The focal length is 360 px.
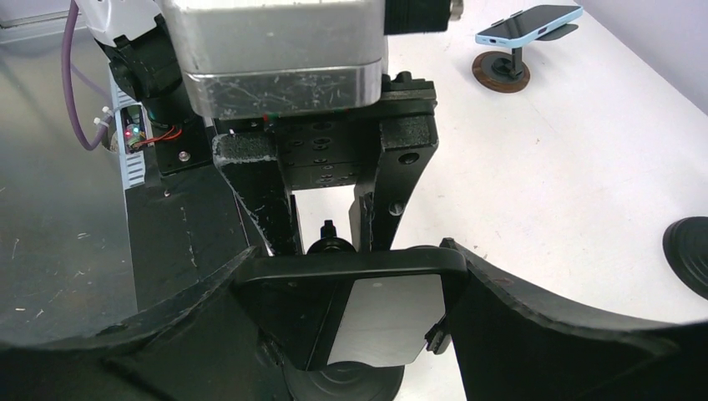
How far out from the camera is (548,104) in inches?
21.61

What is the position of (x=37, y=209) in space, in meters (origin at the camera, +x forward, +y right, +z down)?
(0.445, -0.380, 0.014)

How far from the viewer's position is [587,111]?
54.4cm

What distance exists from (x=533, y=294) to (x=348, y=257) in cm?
5.1

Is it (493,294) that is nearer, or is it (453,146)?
(493,294)

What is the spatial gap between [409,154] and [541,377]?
88 mm

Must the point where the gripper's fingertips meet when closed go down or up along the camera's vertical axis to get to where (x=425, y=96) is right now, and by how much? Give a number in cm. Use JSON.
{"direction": "up", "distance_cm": 5.7}

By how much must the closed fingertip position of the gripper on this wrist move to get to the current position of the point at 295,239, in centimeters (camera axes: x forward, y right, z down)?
(1.9, -2.3, 0.1)

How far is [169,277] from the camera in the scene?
1.313 feet

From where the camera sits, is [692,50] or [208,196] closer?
[208,196]

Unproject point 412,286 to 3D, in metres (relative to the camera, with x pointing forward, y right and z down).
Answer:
(0.112, 0.021, 0.028)

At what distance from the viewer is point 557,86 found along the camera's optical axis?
0.57 metres

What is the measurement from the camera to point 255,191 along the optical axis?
0.443 feet

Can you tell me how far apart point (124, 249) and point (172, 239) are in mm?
55

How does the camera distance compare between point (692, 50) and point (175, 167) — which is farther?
point (692, 50)

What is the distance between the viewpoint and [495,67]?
570 millimetres

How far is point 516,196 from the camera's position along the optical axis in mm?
468

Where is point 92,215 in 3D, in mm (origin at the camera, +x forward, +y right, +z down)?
(441, -310, 21)

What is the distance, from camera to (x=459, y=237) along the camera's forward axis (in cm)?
43.9

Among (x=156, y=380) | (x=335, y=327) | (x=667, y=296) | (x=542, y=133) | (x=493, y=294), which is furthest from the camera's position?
(x=542, y=133)

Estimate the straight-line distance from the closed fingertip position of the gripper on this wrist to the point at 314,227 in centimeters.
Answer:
29.2

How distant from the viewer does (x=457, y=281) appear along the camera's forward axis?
4.40 inches

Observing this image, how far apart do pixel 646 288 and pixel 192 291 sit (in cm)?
51.1

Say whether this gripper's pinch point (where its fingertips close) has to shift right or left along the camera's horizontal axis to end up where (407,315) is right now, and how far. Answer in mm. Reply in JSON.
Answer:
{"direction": "right", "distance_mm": 23}

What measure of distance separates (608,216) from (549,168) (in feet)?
0.31

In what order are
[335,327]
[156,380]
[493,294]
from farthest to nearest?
1. [335,327]
2. [493,294]
3. [156,380]

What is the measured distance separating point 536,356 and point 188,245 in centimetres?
41.7
